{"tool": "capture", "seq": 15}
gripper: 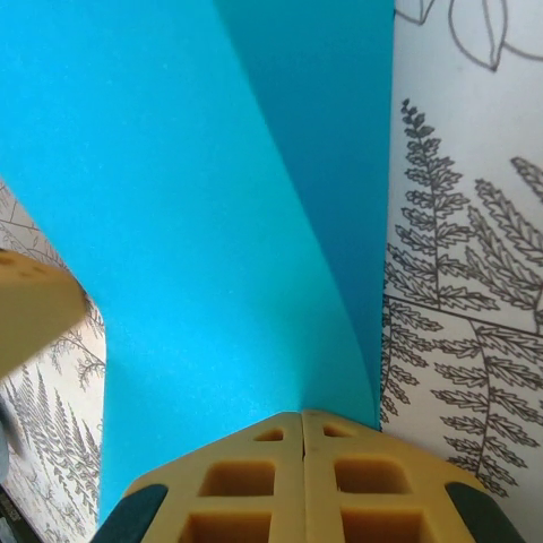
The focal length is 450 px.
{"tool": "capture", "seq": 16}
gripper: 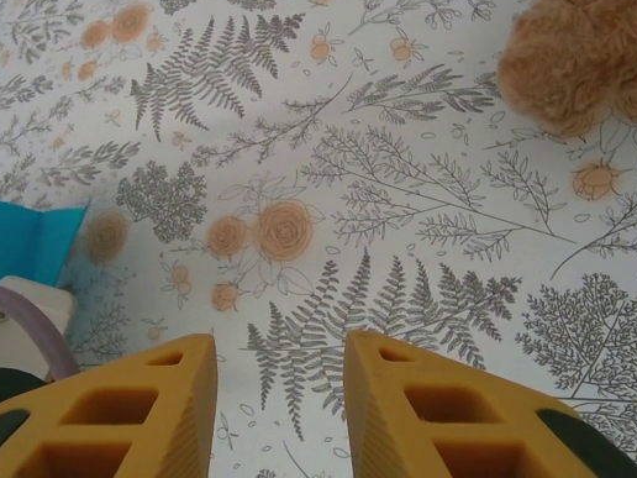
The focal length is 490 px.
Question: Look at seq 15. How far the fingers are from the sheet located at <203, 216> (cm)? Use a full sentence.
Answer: The sheet located at <203, 216> sits 5.0 cm from the gripper's fingertips.

